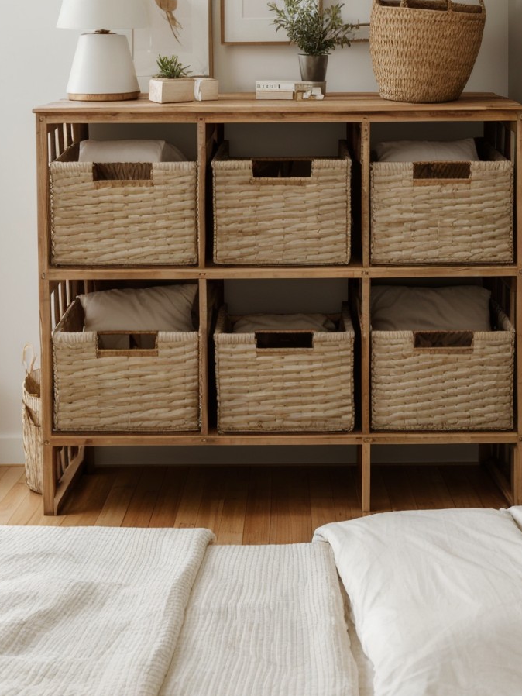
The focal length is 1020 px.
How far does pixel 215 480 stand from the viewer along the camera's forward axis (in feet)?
11.1

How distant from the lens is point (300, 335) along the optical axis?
3.17m

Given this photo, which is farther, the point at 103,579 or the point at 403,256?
the point at 403,256

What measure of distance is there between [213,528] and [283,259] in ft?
2.65

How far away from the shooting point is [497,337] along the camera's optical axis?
2919 mm

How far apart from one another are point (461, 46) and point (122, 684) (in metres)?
2.18

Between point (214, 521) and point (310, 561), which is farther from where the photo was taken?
point (214, 521)

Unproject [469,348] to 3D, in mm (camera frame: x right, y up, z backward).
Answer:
(600, -1, -2924)

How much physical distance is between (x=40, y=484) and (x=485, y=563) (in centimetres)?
207

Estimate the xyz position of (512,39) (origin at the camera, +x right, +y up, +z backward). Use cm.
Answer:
(80, 98, -325)

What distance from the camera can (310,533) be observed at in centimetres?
291

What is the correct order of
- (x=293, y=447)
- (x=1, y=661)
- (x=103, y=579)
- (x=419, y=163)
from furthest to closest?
(x=293, y=447), (x=419, y=163), (x=103, y=579), (x=1, y=661)

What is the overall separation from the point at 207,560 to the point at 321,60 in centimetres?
193

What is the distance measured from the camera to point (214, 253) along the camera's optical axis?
291 centimetres

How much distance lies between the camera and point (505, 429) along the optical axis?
117 inches

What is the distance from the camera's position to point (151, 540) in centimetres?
171

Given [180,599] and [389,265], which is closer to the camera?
[180,599]

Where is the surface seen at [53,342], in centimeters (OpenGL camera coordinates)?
(-60, 1, -295)

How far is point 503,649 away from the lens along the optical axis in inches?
48.0

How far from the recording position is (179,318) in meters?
3.10

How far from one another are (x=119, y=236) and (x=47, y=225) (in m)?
0.21

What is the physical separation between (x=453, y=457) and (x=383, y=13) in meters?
1.49

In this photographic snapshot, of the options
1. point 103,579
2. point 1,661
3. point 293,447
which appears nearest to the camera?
point 1,661
